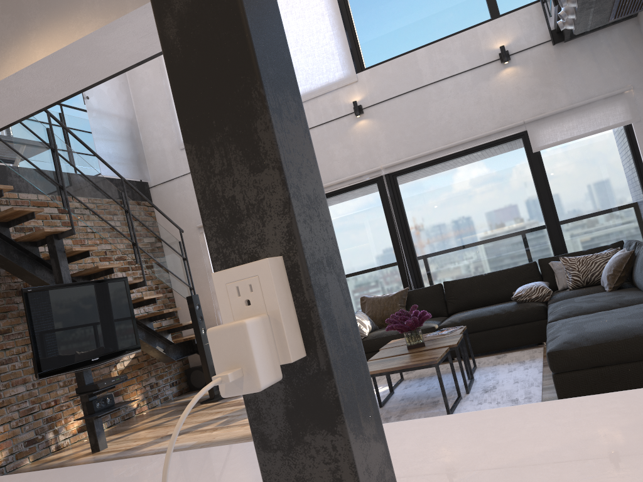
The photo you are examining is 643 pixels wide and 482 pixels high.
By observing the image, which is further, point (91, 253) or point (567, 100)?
point (91, 253)

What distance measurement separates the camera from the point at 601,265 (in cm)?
491

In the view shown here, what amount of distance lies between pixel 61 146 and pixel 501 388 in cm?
437

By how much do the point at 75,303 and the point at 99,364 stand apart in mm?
594

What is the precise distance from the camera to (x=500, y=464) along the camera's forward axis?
668 millimetres

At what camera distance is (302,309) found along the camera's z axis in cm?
52

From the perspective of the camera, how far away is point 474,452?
2.39 feet

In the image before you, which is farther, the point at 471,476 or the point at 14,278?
the point at 14,278

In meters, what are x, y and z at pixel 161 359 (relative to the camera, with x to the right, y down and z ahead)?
(-1.89, 1.29, 6.56)

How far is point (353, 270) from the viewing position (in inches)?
268

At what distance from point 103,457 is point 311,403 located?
4804 millimetres

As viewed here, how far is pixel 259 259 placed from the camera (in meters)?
0.53

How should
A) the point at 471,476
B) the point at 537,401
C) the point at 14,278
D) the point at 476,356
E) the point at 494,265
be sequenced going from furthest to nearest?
the point at 494,265
the point at 14,278
the point at 476,356
the point at 537,401
the point at 471,476

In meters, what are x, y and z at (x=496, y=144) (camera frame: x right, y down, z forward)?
(1.92, -1.15, 6.11)

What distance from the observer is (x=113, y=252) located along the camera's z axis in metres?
6.87

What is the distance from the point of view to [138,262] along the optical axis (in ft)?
19.0

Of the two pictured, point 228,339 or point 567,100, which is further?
point 567,100

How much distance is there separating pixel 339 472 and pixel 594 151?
609 cm

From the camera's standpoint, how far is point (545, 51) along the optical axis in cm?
583

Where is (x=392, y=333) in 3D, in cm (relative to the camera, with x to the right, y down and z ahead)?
(68, 80, 533)

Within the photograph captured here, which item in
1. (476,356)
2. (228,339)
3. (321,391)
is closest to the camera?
(228,339)

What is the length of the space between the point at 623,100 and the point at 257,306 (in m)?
6.13

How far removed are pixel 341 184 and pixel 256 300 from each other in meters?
6.28
